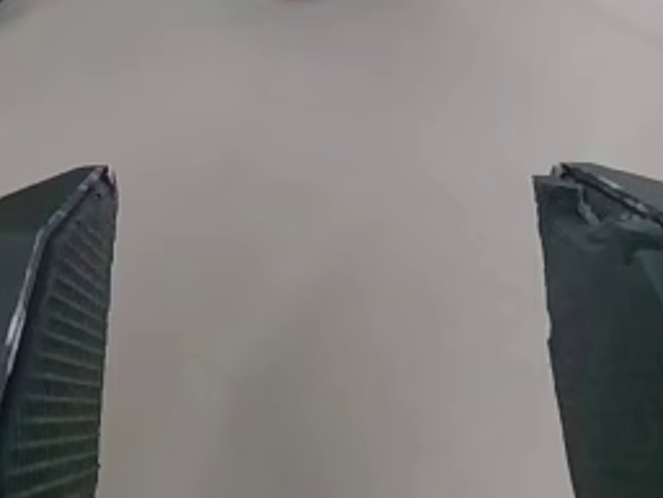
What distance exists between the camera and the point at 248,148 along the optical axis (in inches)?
9.78

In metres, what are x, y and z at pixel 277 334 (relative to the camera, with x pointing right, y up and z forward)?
(-0.012, -0.018, 0.220)

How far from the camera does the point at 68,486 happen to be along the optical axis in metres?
0.077

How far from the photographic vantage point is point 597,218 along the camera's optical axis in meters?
0.088

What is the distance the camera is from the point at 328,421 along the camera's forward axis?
0.212 meters

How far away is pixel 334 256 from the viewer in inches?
9.31

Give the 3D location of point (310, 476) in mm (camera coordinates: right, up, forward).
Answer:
(-5, -43, 204)

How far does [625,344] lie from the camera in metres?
0.080

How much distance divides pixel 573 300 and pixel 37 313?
0.047 m

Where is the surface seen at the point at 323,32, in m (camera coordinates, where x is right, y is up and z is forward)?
(-0.002, 0.060, 0.281)

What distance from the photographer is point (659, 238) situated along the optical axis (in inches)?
3.14

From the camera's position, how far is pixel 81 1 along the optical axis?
0.260 metres

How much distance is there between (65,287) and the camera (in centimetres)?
7.9
